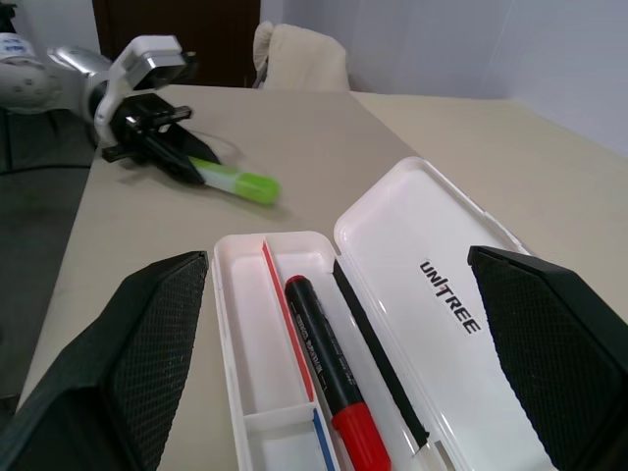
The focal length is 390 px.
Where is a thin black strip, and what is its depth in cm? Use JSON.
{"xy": [378, 343], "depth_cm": 24.4}
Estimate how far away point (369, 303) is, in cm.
26.2
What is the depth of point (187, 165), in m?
0.36
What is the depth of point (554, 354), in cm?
6.9
